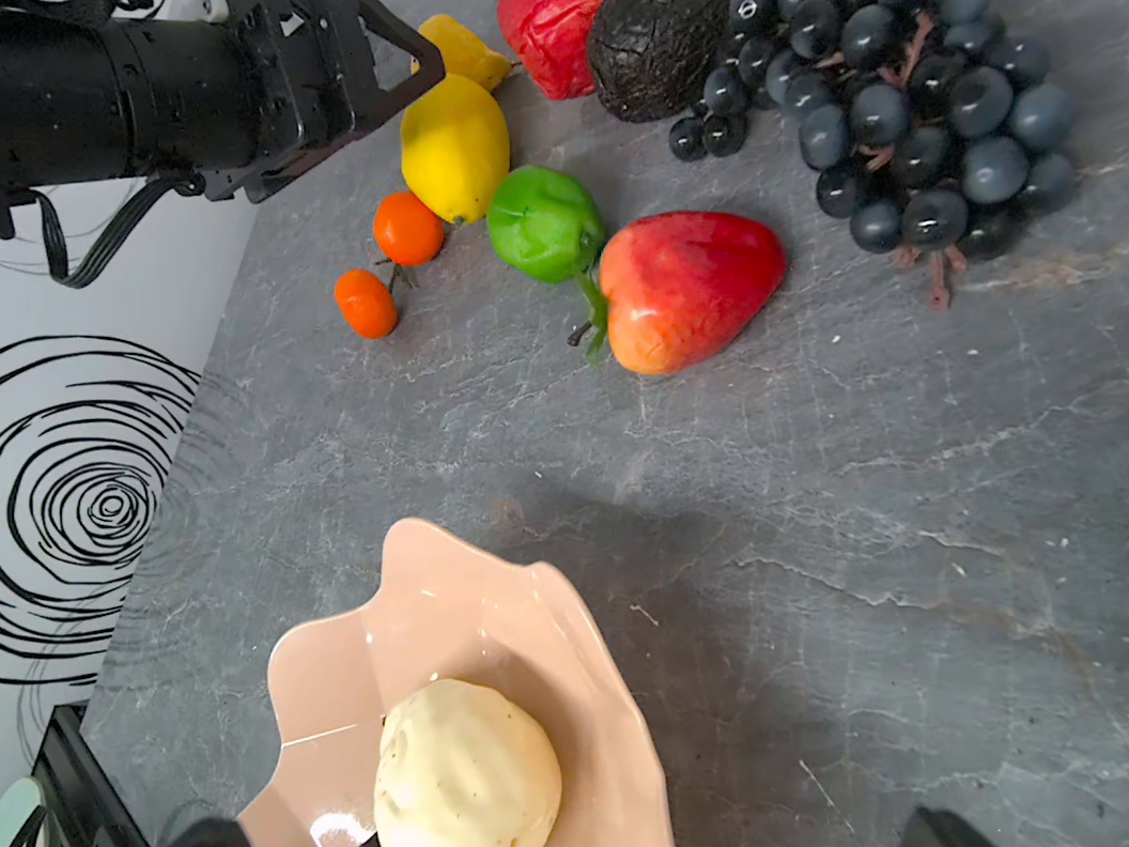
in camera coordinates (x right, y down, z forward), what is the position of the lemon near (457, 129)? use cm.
(-6.4, -16.0, 39.7)
